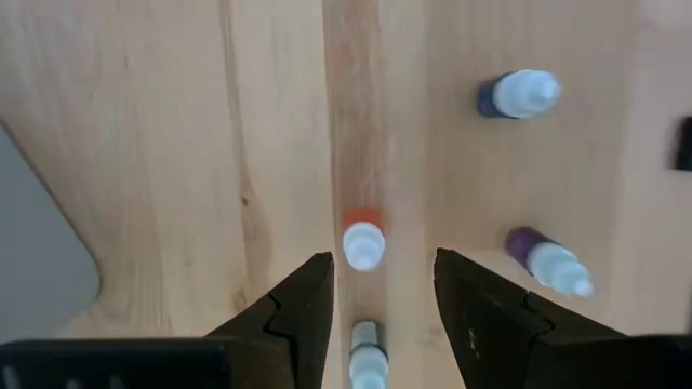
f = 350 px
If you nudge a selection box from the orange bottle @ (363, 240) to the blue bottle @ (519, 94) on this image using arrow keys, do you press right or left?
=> right
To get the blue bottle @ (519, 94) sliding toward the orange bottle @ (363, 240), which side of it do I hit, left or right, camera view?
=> right
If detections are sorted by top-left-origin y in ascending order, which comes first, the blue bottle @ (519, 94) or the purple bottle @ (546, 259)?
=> the blue bottle
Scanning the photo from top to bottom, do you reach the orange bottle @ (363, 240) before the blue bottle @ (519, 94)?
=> no
